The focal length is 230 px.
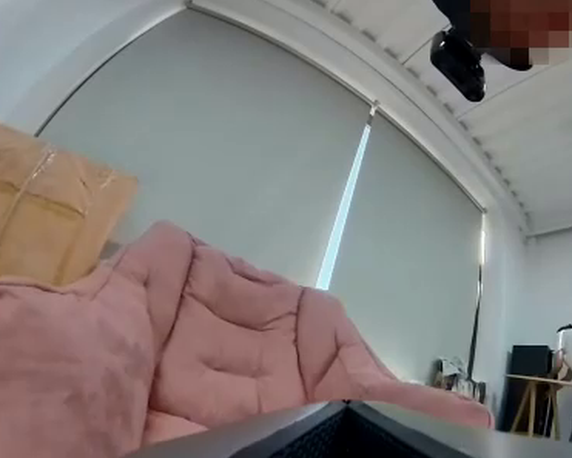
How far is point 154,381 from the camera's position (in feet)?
1.14

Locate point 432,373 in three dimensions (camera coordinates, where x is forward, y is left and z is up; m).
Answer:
(1.218, -1.032, -1.021)

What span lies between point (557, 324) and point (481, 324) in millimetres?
1158

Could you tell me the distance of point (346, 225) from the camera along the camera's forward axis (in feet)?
4.35

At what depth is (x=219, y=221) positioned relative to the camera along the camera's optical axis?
1.10 meters

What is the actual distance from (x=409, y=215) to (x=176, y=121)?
5.115ft

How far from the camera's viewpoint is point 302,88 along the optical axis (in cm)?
157.6

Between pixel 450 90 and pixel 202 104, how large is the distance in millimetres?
1926

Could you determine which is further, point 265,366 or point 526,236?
point 526,236

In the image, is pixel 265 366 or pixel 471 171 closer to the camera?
pixel 265 366

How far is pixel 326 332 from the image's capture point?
603 mm

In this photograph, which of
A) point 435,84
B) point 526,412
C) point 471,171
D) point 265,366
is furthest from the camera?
point 471,171

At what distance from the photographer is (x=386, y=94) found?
5.610 feet

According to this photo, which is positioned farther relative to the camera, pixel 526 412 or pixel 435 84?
pixel 435 84

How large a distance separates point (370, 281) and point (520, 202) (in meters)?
2.65

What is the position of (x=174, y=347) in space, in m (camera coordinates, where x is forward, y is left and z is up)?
(0.439, 0.244, -0.231)

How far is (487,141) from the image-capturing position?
5.893ft

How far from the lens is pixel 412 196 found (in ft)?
5.39

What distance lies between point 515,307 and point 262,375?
268.9 cm

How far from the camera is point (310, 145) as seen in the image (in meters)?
1.43

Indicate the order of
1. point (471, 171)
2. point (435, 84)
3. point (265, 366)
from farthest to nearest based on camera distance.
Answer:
point (471, 171) > point (435, 84) > point (265, 366)

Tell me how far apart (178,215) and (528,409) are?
2.73 meters

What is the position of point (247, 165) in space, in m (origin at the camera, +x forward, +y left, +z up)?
(1.237, 0.199, 0.323)
